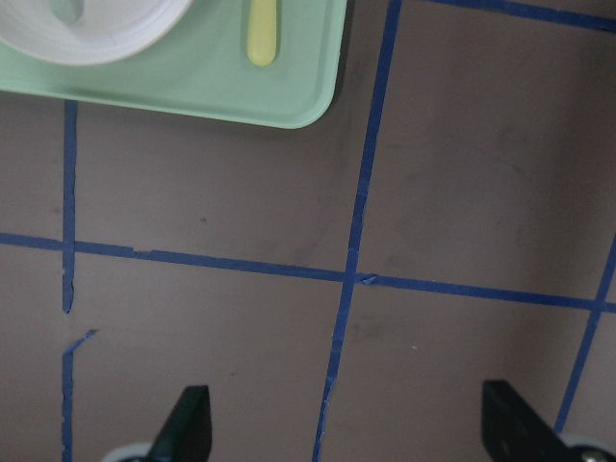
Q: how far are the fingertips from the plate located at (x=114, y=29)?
31.7 cm in a straight line.
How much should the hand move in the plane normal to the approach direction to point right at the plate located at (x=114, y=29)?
Go 16.1 cm left and 19.2 cm up.
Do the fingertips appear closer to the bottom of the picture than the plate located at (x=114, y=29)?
Yes.
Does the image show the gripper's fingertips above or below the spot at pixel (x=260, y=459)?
The gripper's fingertips appear above the spot at pixel (x=260, y=459) in the image.
